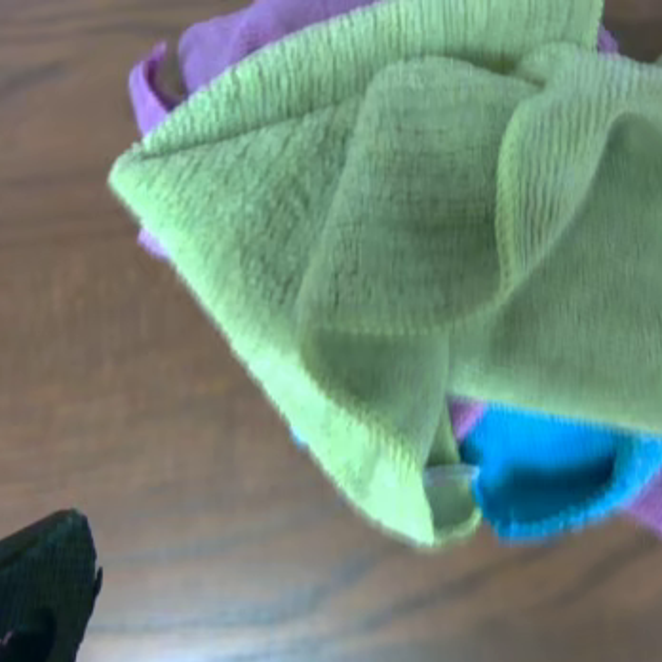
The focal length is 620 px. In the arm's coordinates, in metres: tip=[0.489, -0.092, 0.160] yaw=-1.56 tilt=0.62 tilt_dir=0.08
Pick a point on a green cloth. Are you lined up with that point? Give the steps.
Green cloth: at (465, 208)
Going straight down, the gripper lands at: (399, 518)
Gap right in the picture ≈ 0.017 m
Gap up in the picture ≈ 0.079 m
Picture right, in the arm's axes = (cos(yaw), sin(yaw)) = (cos(-1.56), sin(-1.56)) = (0.011, -1.000)
Picture up, in the arm's axes = (-sin(yaw), cos(yaw)) = (1.000, 0.011)
Move = gap right × picture right + gap up × picture up = 0.017 × (0.011, -1.000) + 0.079 × (1.000, 0.011) = (0.079, -0.016) m
Goal = tip + move = (0.489, -0.092) + (0.079, -0.016) = (0.568, -0.108) m
Length of the move = √(0.079² + (-0.016)²) = 0.081 m
Lined up (within 0.02 m)? 0.081 ≥ 0.02, so no
